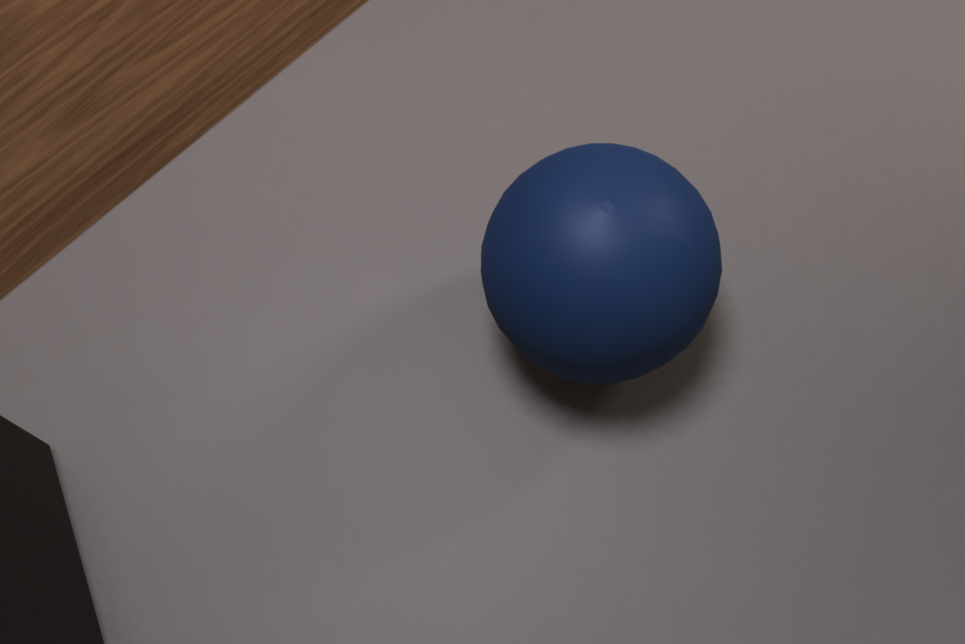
1. What depth would a depth sensor at the camera report for the ball seen at (601, 263), in cm? No need to be exact. Digits only.
26
2. Let me know the depth of point (816, 108). (Unit: cm) No need to be exact. Digits only.
34
3. Find out if point (755, 190) is farther than 70 cm from the camera
Yes or no?
No
4. Give the depth of point (149, 389) relative to the camera. (Unit: cm) No need to be exact. Digits only.
32
5. what is distance of point (424, 446) to the camera
(Unit: cm) No need to be exact. Digits only.
31
6. Point (37, 452) nearer to the lens than point (286, 104)? Yes or no?
Yes
7. Depth reading at point (70, 543), in cm? No need to be exact. Digits only.
29
